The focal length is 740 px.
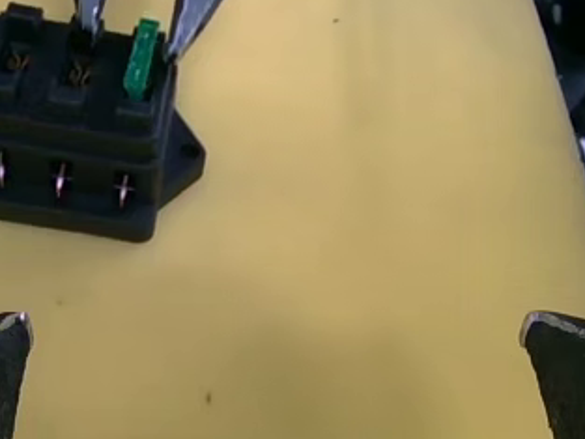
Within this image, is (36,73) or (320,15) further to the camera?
(320,15)

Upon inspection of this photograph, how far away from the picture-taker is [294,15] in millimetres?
242

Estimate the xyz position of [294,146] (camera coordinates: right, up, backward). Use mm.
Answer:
(0, 20, -210)

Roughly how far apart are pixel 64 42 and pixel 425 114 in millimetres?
110

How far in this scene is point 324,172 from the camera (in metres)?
0.207

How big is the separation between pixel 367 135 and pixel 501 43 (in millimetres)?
73

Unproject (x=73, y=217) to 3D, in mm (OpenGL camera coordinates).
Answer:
(-51, 1, -172)

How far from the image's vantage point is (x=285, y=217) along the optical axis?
0.195 meters

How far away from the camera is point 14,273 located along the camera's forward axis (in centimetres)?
16.7

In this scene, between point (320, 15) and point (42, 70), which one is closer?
point (42, 70)

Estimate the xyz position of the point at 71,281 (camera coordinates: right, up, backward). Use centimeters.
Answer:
(-5.2, -1.4, -17.0)

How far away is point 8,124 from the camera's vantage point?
0.520 ft

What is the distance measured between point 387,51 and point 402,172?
0.049 m

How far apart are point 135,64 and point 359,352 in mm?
84

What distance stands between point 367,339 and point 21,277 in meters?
0.083

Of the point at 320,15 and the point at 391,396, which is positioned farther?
the point at 320,15

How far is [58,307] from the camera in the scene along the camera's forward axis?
0.165 meters

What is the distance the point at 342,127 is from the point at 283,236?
4.4 cm

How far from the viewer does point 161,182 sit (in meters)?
0.182

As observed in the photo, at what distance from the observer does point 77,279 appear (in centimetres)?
17.0

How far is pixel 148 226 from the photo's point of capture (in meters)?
0.174
